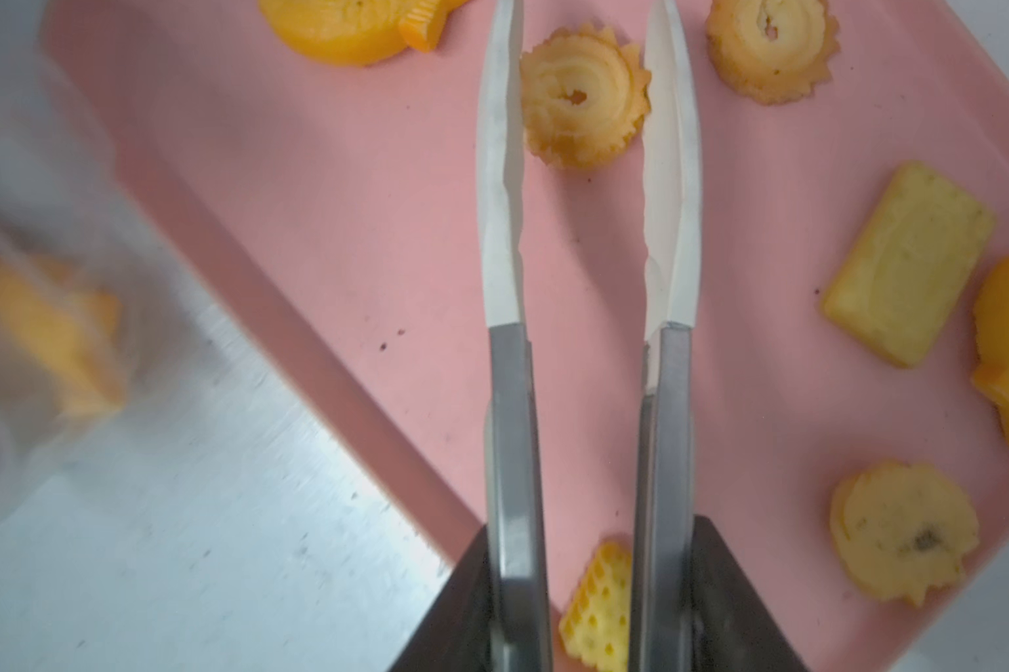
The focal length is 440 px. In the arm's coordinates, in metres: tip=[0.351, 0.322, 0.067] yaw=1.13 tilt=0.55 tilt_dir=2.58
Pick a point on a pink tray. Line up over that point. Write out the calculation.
Pink tray: pixel (301, 169)
Spot straight below the gripper: (563, 476)
Offset right in the picture ≈ -0.085 m
Offset up in the picture ≈ 0.091 m
Picture right, in the arm's axes = (cos(yaw), sin(yaw)) = (cos(1.13), sin(1.13)) = (0.427, 0.904)
Picture up, in the arm's axes = (-sin(yaw), cos(yaw)) = (-0.904, 0.427)
Move = offset right × picture right + offset up × picture up = -0.085 × (0.427, 0.904) + 0.091 × (-0.904, 0.427) = (-0.119, -0.038) m
New position = tip + move = (0.351, 0.322) + (-0.119, -0.038) = (0.232, 0.284) m
Distance to move = √((-0.119)² + (-0.038)²) = 0.125 m
Lined up before the move (within 0.02 m)? 0.125 ≥ 0.02, so no
